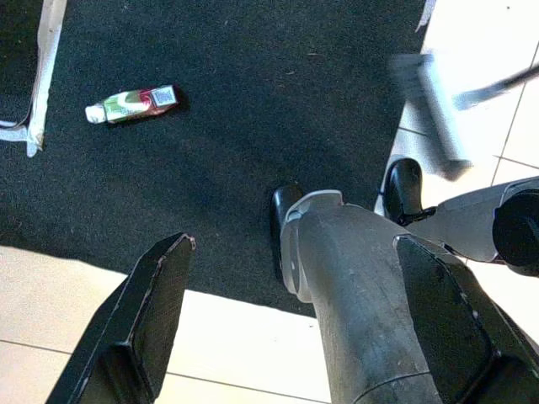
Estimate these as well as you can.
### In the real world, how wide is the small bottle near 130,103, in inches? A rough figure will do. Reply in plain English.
The width across the small bottle near 130,103 works out to 2 inches.

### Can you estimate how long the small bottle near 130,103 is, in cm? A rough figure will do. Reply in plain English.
The real-world length of the small bottle near 130,103 comes to approximately 16 centimetres.

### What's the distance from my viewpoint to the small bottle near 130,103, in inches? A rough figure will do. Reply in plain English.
The camera sees the small bottle near 130,103 at a depth of 23 inches.

